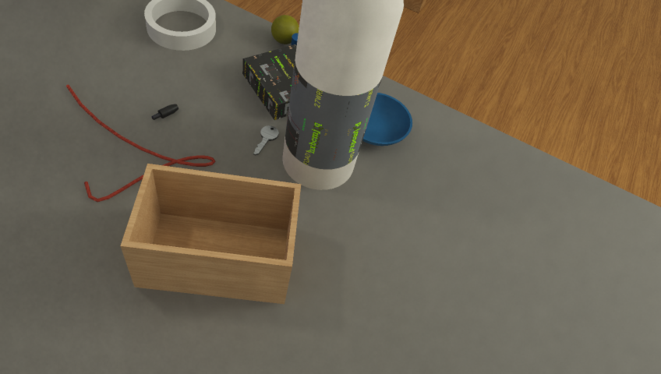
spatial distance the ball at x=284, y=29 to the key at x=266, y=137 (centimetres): 17.6
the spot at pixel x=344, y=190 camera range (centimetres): 62.7
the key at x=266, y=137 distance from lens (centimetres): 65.1
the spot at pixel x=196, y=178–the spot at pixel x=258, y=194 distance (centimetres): 6.2
